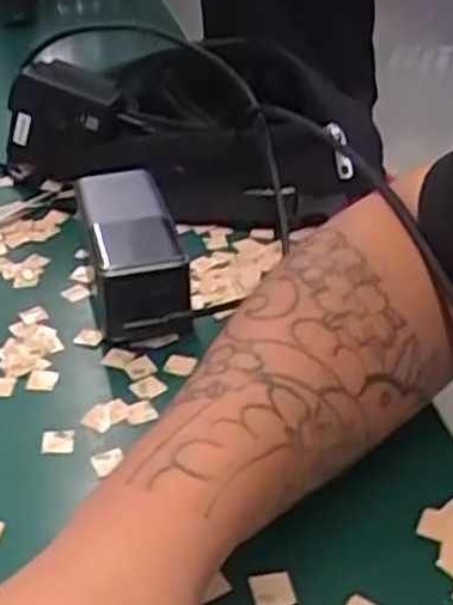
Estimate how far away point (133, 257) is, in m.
0.49
